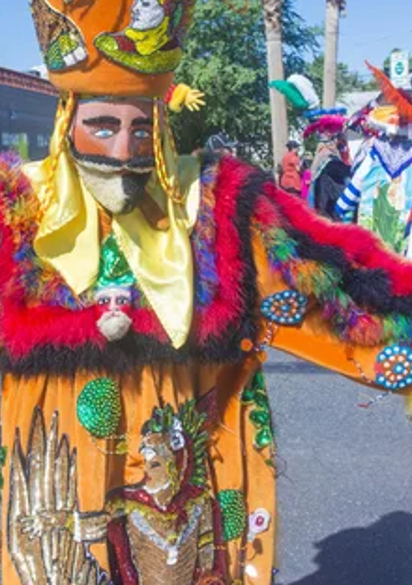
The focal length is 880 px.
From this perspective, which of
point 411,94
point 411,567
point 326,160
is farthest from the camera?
point 326,160

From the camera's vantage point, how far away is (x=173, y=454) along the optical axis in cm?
191

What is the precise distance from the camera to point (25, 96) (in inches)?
1305

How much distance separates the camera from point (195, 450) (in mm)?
1963

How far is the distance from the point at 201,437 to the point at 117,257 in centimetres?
44

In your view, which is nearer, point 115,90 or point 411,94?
point 115,90

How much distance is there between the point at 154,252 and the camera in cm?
191

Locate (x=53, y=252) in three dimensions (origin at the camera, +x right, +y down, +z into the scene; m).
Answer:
(-0.33, -0.09, 1.87)

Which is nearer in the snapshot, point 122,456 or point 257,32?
point 122,456

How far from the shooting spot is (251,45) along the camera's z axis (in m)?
18.9

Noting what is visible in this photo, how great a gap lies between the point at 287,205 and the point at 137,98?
0.43 meters

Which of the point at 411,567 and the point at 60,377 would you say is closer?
the point at 60,377

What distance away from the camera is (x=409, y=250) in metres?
6.19

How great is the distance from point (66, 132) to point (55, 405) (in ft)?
1.94

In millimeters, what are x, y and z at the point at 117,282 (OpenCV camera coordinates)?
(-191, -22, 1882)

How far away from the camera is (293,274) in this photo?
200 cm

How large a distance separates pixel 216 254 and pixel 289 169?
7975mm

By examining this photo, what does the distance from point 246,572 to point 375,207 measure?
541cm

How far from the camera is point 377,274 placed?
2031 mm

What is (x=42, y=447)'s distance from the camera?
1.88 meters

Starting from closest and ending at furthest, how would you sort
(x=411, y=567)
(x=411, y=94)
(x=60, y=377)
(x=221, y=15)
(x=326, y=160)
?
(x=60, y=377) → (x=411, y=567) → (x=411, y=94) → (x=326, y=160) → (x=221, y=15)

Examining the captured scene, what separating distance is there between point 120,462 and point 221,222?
568 millimetres

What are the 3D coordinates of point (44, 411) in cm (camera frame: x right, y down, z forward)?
(-34, 25, 188)
